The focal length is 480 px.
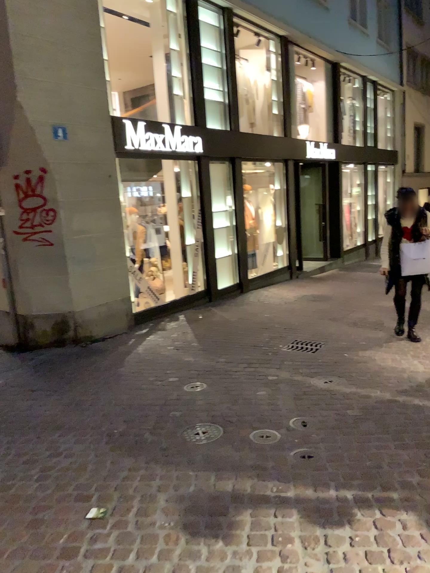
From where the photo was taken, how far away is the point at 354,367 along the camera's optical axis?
441 centimetres

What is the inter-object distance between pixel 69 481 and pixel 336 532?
1482mm

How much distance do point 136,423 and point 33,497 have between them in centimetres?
99

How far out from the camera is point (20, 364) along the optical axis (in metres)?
4.93

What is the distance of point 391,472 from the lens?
2.59 meters

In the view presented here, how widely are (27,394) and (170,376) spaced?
126cm

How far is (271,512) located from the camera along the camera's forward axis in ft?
7.62

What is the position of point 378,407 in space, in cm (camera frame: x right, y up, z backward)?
(119, -92, -346)

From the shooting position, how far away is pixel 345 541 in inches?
81.8

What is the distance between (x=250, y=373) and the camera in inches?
175

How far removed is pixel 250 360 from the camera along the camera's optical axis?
4859 mm

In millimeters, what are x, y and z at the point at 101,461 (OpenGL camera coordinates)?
(-694, -1109, -2924)

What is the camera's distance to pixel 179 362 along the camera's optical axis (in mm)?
4883

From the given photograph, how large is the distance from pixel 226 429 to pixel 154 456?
564 millimetres

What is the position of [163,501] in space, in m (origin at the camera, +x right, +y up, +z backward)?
(-0.26, -1.14, -2.47)

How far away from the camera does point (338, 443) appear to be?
298 cm

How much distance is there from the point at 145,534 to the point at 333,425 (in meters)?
1.54
